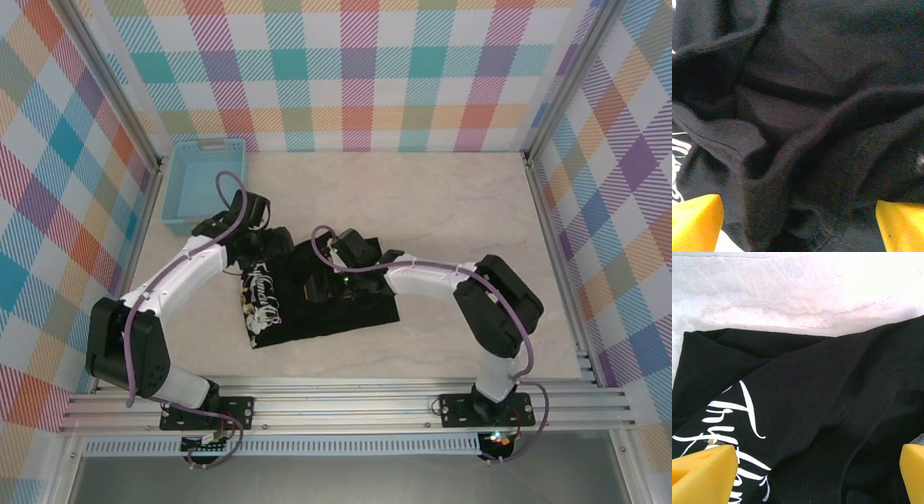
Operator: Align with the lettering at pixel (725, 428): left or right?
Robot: left
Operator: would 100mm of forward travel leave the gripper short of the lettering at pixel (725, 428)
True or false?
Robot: False.
